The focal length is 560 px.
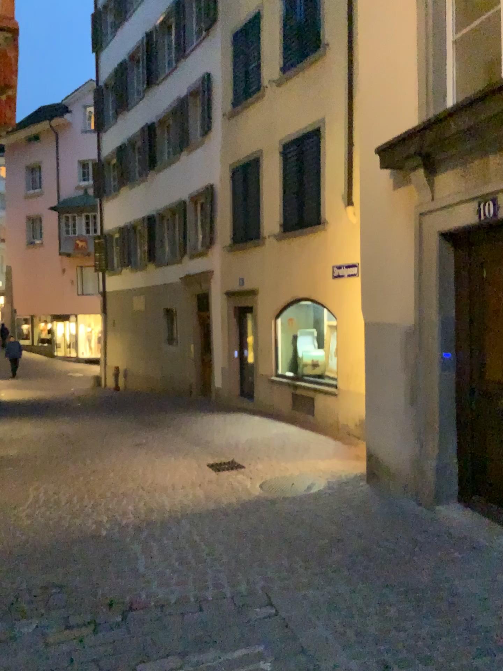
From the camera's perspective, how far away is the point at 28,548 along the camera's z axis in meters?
4.09

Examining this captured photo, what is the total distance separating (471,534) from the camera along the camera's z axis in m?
4.07

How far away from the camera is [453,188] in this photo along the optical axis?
441 centimetres

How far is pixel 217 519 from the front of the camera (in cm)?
460

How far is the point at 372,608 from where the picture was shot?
3.03 m

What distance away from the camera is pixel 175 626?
2912mm

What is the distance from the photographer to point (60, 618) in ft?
9.99

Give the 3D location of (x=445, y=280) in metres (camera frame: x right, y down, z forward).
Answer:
(1.63, -0.40, 4.68)

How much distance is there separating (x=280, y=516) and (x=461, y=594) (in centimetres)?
176

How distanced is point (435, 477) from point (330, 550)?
1428 mm

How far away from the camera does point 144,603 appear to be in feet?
10.5

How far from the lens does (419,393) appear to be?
4.90m

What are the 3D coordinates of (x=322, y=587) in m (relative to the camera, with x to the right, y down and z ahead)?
(0.43, 1.53, 3.31)

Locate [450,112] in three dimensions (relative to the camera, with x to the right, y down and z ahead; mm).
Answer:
(1449, -1559, 4043)
